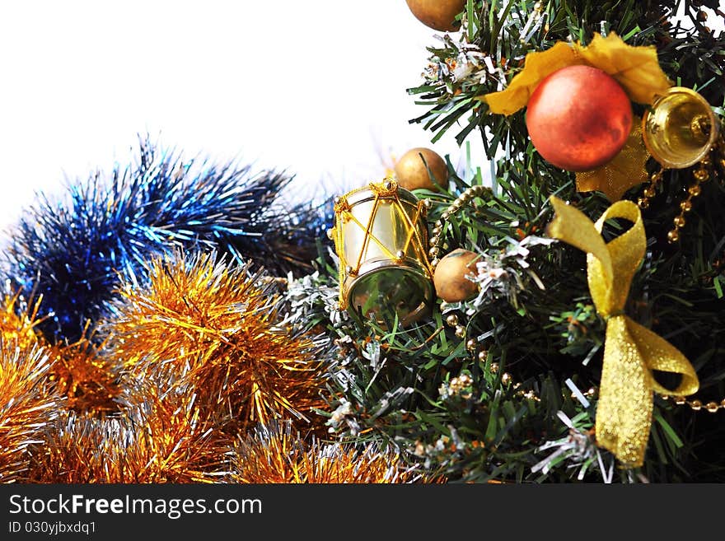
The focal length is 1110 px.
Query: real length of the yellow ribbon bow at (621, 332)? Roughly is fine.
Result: about 3 inches
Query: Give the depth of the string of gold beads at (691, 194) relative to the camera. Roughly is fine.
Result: about 16 inches
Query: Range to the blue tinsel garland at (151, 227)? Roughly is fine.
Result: about 22 inches
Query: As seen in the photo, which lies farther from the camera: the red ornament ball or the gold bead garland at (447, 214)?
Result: the gold bead garland
